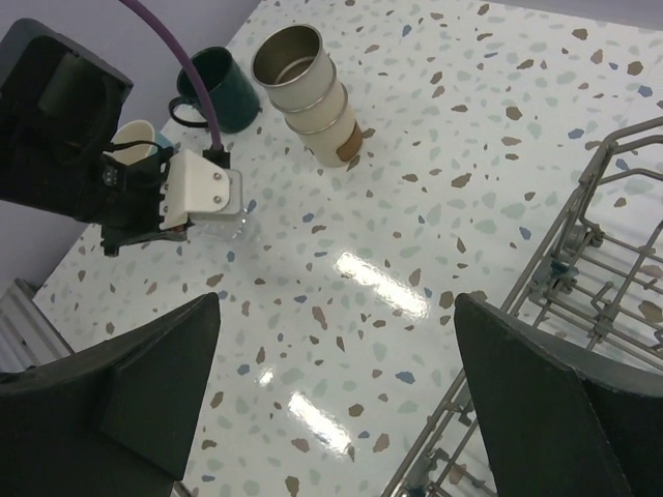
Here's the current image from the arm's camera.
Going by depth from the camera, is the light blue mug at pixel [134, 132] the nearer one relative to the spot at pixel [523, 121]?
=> no
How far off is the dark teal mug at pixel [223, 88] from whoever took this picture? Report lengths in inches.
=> approx. 20.9 in
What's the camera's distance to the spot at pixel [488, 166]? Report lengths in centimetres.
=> approx. 45.5 cm
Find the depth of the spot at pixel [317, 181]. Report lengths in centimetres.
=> approx. 52.5 cm
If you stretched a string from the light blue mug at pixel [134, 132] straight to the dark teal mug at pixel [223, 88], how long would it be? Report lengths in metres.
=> approx. 0.132 m
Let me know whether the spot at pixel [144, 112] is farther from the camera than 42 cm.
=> yes
